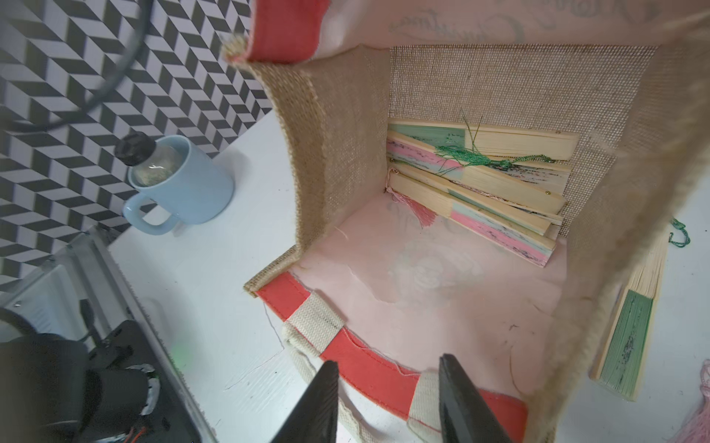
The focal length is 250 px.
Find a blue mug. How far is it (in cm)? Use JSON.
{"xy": [193, 194], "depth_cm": 37.7}
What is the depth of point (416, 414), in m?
0.195
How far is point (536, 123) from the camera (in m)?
0.185
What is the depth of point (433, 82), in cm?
21.4
